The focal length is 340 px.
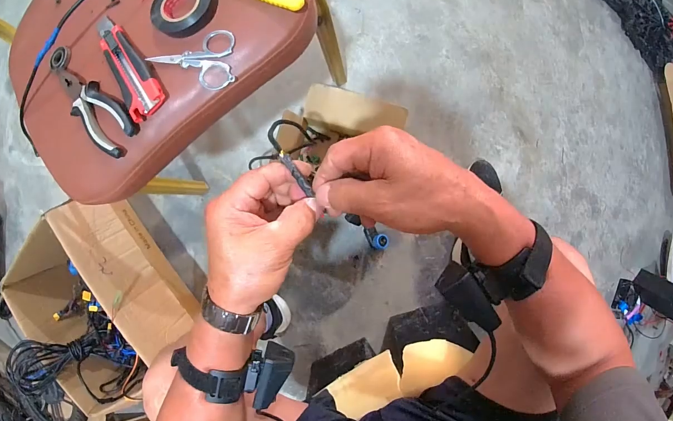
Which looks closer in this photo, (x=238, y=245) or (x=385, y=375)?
(x=238, y=245)

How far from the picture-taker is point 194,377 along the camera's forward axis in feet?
0.841

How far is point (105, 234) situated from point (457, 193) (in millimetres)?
646

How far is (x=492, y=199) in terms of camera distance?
0.775 ft

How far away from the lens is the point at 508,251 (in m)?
0.235

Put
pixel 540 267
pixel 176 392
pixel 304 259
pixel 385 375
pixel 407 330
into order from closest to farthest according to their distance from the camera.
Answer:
pixel 540 267 → pixel 176 392 → pixel 385 375 → pixel 407 330 → pixel 304 259

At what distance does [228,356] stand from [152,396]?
162 millimetres

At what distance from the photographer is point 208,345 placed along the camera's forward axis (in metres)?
0.254

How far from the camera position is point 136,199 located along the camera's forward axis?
798 millimetres

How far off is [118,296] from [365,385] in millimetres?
476

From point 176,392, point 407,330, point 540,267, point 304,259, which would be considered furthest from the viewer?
point 304,259

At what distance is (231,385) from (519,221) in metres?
0.277

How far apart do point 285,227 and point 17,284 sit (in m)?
0.825

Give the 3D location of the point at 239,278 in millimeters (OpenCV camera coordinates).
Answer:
(-72, 50, 244)

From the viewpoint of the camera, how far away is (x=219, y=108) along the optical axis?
0.323 metres

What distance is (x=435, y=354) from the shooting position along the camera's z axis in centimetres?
52.1

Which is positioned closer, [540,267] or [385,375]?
[540,267]

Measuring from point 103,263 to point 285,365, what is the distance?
1.545ft

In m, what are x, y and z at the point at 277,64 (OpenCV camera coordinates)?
(-0.056, -0.150, 0.325)

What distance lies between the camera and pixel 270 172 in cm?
26.6

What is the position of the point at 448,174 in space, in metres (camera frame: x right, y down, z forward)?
(0.081, -0.026, 0.236)

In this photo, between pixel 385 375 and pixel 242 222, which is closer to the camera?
pixel 242 222

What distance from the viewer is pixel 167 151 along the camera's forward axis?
0.330 meters
